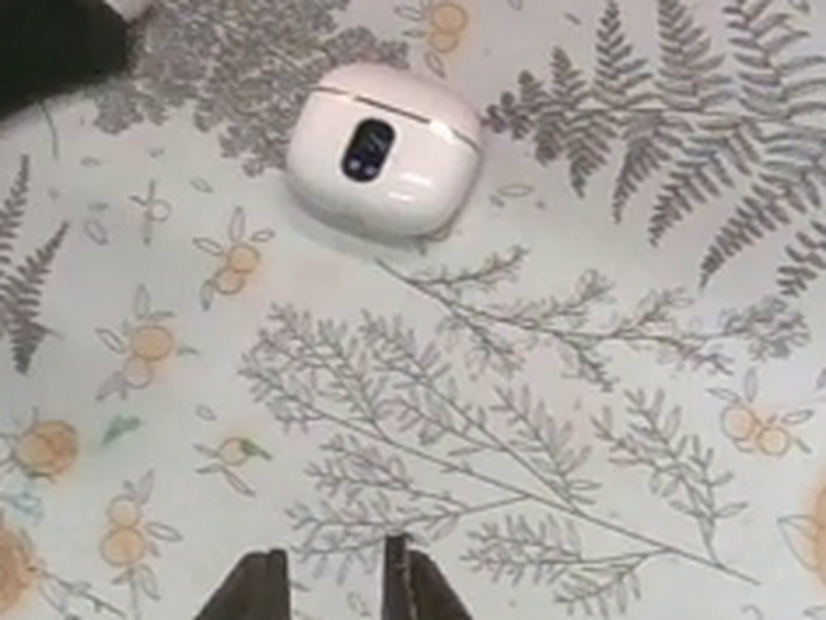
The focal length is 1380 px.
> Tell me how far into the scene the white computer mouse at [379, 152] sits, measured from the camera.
The white computer mouse at [379, 152] has a depth from the camera of 38.4 centimeters.
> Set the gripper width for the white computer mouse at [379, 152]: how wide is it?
The span of the white computer mouse at [379, 152] from edge to edge is 5.4 centimeters.
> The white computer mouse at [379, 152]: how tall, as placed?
The white computer mouse at [379, 152] rises 2.4 centimeters from the table.
